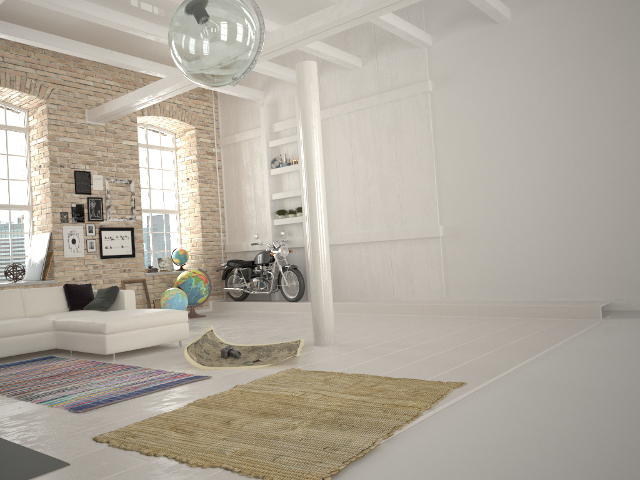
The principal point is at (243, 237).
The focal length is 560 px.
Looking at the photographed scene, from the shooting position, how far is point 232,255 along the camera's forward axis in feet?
38.0

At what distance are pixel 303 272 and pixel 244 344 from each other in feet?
13.6

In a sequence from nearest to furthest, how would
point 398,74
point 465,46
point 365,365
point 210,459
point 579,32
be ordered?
point 210,459 → point 365,365 → point 579,32 → point 465,46 → point 398,74

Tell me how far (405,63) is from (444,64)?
0.63 m

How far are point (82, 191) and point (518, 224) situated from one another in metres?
6.71

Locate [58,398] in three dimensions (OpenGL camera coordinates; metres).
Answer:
(-1.41, -1.23, -4.25)

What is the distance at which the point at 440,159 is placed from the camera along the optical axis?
851cm

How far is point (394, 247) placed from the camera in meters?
9.05

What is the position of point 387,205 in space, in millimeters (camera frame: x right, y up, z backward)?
(2358, 521, -9124)

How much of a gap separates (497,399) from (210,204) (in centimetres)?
836

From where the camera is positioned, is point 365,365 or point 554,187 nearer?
point 365,365

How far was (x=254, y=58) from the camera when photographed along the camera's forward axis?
9.63 ft

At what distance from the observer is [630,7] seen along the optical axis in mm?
6841

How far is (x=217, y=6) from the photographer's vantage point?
2.79 metres

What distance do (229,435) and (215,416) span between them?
0.42 metres

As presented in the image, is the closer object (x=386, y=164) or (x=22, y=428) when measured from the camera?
(x=22, y=428)

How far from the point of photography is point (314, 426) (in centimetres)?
316

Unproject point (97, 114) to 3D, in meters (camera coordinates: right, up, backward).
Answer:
(-2.41, 2.04, -9.23)

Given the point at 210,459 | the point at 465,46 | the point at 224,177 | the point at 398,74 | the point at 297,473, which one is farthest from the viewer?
the point at 224,177

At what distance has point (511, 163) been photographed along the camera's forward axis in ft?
25.6

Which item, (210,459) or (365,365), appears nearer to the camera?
(210,459)

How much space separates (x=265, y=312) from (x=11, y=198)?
15.7 ft

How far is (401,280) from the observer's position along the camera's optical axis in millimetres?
8962
